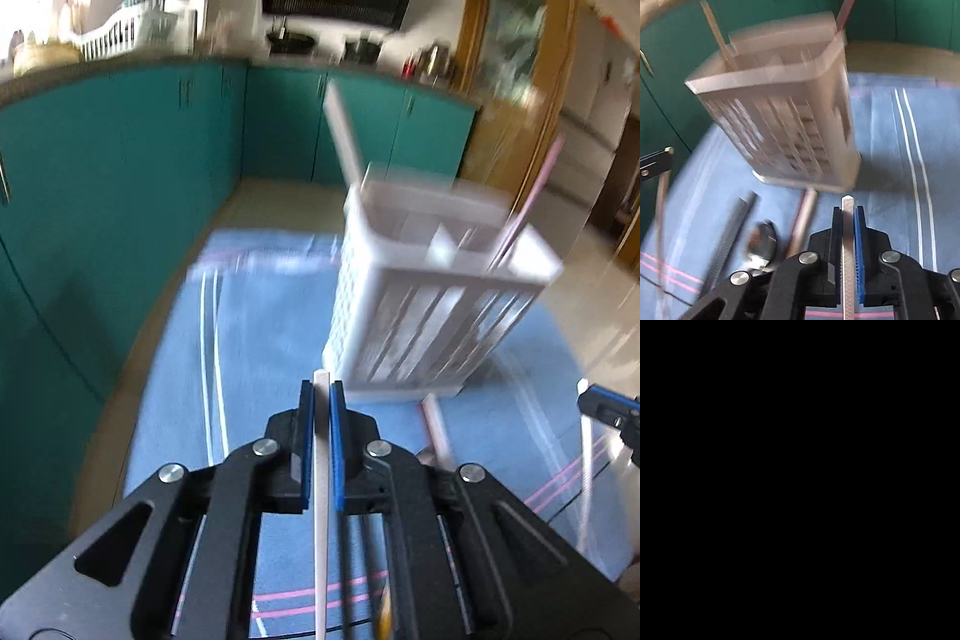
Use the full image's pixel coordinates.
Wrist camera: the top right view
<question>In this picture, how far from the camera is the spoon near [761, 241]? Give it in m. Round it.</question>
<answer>Estimated at 0.23 m.</answer>
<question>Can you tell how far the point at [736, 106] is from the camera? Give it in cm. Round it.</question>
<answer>Roughly 19 cm.</answer>
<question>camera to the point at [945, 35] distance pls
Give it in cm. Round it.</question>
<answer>Roughly 118 cm from the viewpoint.</answer>
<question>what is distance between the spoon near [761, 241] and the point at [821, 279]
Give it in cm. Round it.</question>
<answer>They're about 17 cm apart.</answer>
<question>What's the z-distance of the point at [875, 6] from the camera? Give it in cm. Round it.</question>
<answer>Estimated at 130 cm.</answer>
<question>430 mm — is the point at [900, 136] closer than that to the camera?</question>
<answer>yes</answer>
